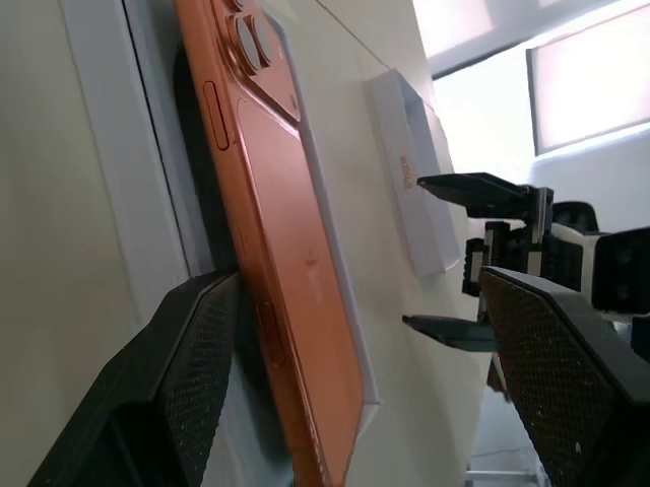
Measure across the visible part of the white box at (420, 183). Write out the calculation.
Real size ≈ 20.0 cm
Endpoints: (395, 70), (441, 272)
Apparent size = √((441 − 395)² + (272 − 70)²) = 207 px
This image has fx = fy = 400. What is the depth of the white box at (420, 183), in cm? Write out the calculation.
Depth = focal length × real size ÷ apparent size = 400 × 20.0 ÷ 207 = 38.6 cm
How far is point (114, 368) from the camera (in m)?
0.062
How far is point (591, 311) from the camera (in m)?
0.071
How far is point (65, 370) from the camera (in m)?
0.091
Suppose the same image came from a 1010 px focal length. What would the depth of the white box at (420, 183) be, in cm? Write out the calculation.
Depth = focal length × real size ÷ apparent size = 1010 × 20.0 ÷ 207 = 97.6 cm
